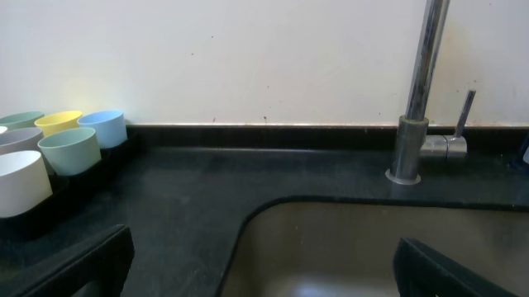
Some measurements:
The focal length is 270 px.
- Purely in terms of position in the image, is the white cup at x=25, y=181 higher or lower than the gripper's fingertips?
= Higher
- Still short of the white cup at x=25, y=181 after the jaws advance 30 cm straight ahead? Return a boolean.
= False
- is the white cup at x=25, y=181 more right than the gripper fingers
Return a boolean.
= False
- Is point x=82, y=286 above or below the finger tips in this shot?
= Below
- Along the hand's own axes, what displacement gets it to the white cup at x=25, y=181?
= 30.0 cm left, 11.6 cm down, 20.1 cm forward
